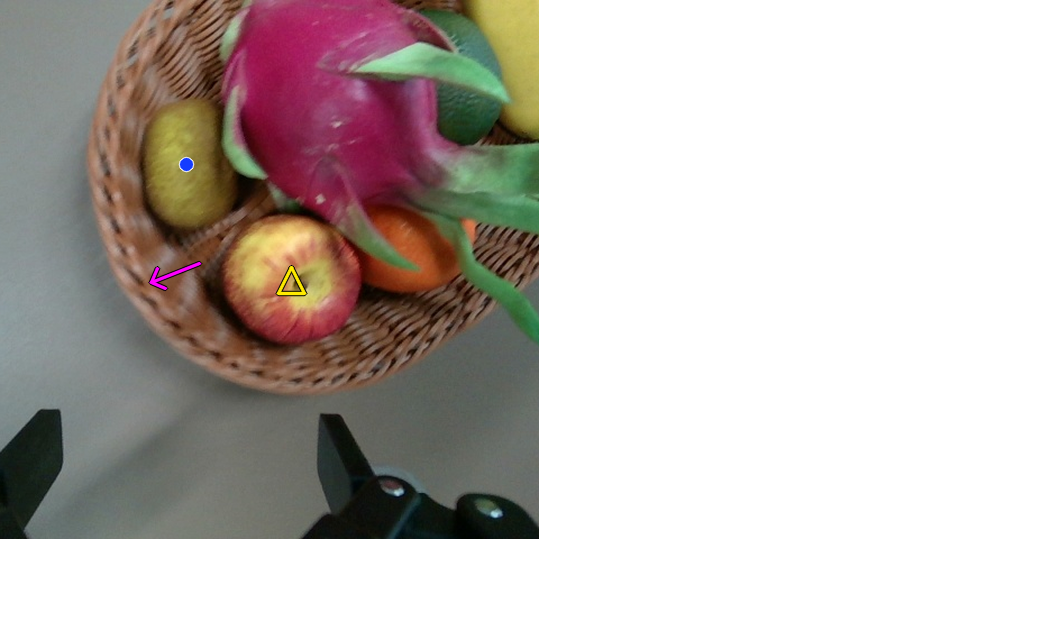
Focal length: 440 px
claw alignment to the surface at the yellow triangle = 0.048 meters to the right, then 0.054 meters up
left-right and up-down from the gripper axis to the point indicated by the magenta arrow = 0.023 meters to the left, then 0.053 meters up
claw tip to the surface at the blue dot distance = 0.129 meters
